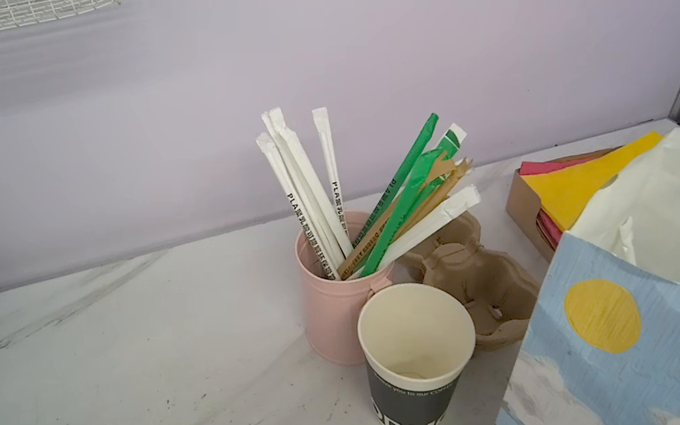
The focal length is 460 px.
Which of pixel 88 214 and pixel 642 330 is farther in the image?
pixel 88 214

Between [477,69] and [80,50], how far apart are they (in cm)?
49.0

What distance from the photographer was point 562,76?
706 mm

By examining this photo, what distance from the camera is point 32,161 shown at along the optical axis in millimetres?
521

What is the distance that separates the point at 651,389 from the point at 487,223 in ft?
1.420

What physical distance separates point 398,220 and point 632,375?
8.03 inches

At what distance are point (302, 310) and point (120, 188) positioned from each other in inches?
10.93

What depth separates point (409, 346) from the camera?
42.0cm

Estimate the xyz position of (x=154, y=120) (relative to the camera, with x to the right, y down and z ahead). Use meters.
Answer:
(-0.223, -0.101, 0.541)

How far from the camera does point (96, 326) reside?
0.510 metres

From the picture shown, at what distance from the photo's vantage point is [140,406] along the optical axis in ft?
1.425

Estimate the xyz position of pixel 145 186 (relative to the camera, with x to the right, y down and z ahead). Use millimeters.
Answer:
(-254, -31, 585)

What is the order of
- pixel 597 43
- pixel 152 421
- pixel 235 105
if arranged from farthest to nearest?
1. pixel 597 43
2. pixel 235 105
3. pixel 152 421

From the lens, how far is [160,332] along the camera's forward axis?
50.0 centimetres

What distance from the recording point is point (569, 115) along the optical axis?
0.757m

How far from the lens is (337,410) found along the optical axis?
0.426 metres

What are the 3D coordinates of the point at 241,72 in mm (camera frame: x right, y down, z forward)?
(-118, -152, 546)

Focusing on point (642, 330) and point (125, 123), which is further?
point (125, 123)

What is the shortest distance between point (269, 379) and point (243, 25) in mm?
358

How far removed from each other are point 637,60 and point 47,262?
898mm

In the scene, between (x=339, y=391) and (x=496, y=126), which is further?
(x=496, y=126)

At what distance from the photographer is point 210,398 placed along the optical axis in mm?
437

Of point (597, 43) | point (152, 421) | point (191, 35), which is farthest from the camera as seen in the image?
point (597, 43)
